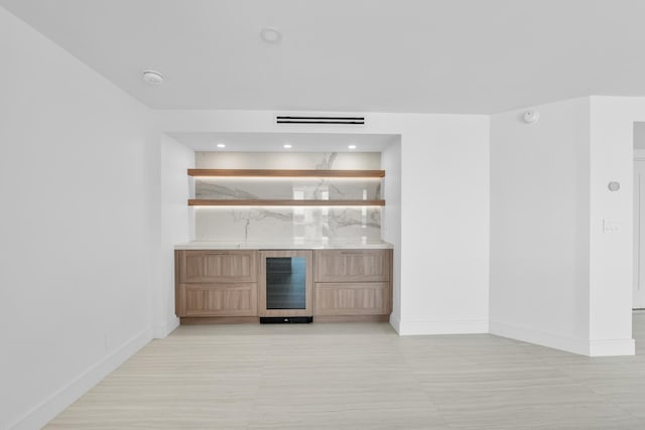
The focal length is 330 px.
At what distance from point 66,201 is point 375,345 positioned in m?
2.79

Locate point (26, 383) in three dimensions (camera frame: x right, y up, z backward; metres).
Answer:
(-1.70, -0.97, -1.90)

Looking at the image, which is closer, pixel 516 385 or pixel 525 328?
pixel 516 385

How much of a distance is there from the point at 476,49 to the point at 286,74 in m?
1.37

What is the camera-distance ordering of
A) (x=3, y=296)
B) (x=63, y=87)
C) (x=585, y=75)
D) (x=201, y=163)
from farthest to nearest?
1. (x=201, y=163)
2. (x=585, y=75)
3. (x=63, y=87)
4. (x=3, y=296)

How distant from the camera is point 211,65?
2.46 m

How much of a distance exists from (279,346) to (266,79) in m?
2.43

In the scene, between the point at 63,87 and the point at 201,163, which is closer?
the point at 63,87

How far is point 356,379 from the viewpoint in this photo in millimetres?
2562

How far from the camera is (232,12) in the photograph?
188 centimetres

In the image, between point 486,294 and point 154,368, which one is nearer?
point 154,368

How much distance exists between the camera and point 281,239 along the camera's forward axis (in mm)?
4422

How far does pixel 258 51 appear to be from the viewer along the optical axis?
227cm

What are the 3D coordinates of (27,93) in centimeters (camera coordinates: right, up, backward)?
(-171, 71, -192)

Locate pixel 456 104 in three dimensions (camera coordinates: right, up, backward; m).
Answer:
(1.30, 1.08, -3.21)

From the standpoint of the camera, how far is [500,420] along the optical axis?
6.73ft

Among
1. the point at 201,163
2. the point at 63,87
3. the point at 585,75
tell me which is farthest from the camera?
the point at 201,163

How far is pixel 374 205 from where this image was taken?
436cm

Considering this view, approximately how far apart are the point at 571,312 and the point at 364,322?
6.65 feet

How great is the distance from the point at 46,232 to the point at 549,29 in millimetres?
3358

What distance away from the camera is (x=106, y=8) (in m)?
1.83

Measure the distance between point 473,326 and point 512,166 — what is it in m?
1.72

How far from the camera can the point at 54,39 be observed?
2.09 m
